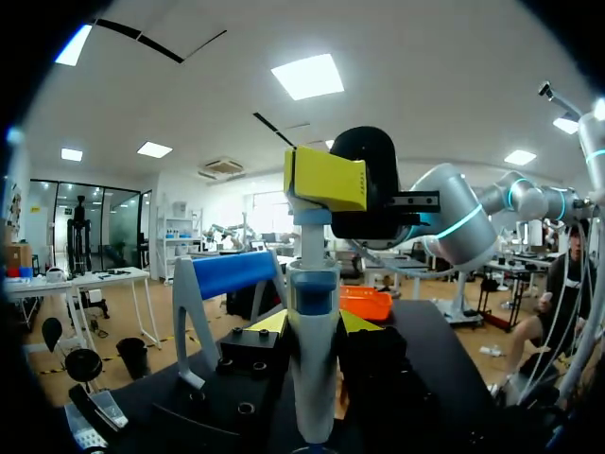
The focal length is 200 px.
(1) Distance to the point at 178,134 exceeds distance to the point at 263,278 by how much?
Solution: ~1.88 meters.
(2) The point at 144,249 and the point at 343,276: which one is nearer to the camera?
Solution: The point at 343,276.
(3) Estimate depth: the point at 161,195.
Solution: ~3.70 meters.
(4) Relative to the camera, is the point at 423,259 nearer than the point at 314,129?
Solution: No.
